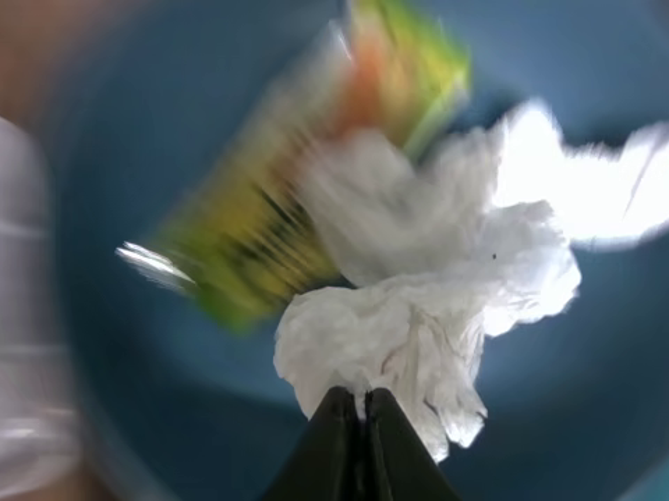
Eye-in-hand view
Query: What's the distance from my viewpoint to the yellow-green wrapper located at column 282, row 209? Roughly is fine.
Result: 0.15 m.
Query: How far is the spot at pixel column 577, row 358 from where the picture was taken? Roughly is fine.
Result: 0.14 m.
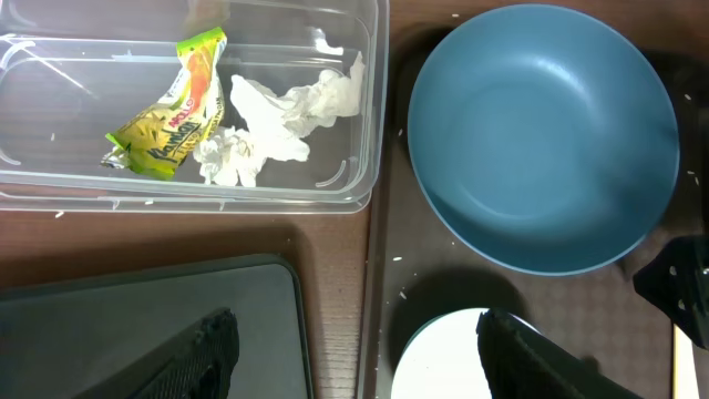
Query: What's the distance from my viewpoint to the yellow-green wrapper located at column 172, row 115? Roughly is fine.
Result: 0.26 m.
Query: How far is the crumpled white tissue located at column 278, row 123 from where the picture was taken? Roughly is fine.
Result: 0.26 m.
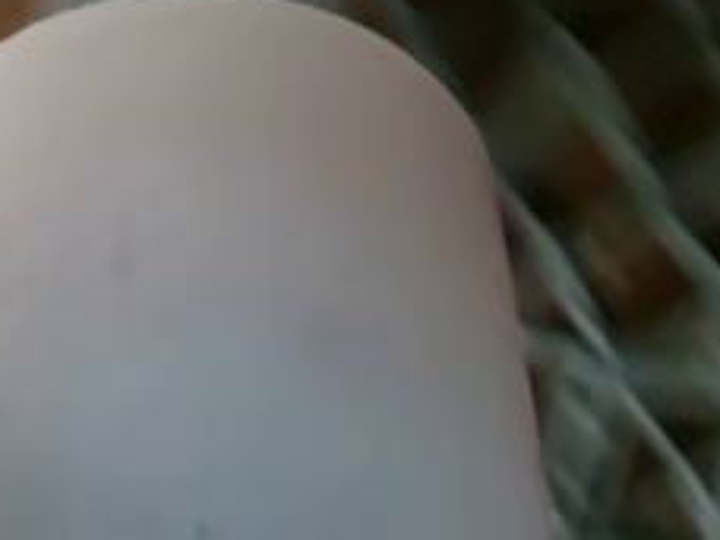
Query: What's the distance from my viewpoint to the cylindrical cup located at column 203, row 393? Roughly is fine.
Result: 0.08 m.
Query: How far is the spot at pixel column 481, row 162 from where the picture was taken? Roughly is fine.
Result: 0.12 m.
